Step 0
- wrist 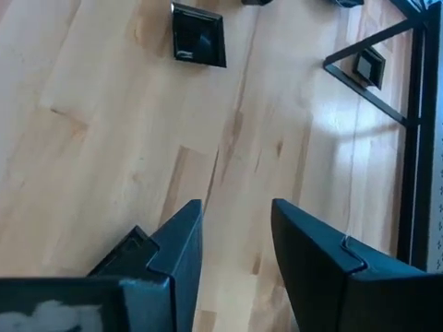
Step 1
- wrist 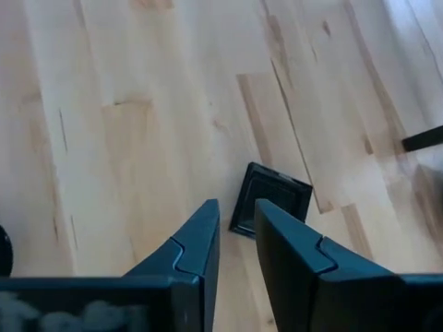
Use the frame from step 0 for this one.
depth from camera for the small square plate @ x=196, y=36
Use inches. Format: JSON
{"result_in": 12.7}

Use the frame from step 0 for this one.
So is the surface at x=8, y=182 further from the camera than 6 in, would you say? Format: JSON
{"result": true}

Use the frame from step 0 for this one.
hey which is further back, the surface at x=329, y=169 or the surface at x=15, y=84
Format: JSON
{"result": "surface at x=329, y=169"}

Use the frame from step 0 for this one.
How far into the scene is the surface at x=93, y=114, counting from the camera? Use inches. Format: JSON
{"result_in": 10.6}

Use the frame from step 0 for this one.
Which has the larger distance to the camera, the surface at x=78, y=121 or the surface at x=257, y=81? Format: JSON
{"result": "surface at x=257, y=81"}

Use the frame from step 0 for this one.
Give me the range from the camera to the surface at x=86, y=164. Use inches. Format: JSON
{"result_in": 10.3}

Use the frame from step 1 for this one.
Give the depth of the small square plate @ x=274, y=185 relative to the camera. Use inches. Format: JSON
{"result_in": 10.6}

